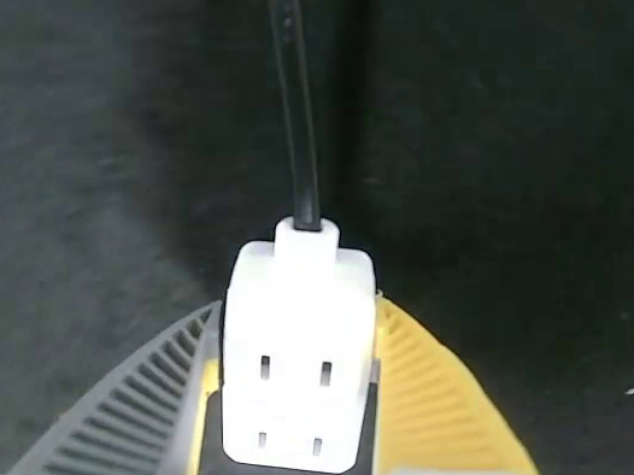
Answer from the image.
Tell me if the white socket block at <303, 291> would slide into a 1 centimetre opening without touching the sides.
Nope
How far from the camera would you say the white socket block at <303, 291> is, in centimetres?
I'd say 10.5 centimetres.
